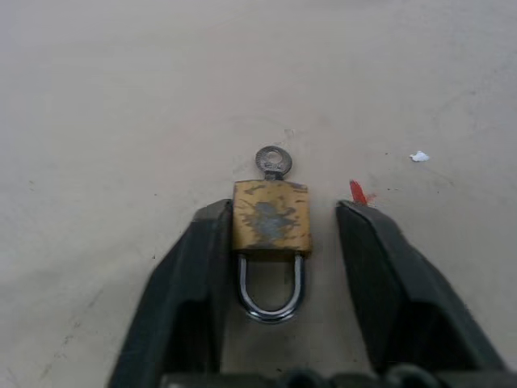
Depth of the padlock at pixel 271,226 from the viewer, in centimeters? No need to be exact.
Estimated at 10 cm.
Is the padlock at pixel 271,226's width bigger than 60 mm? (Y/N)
N
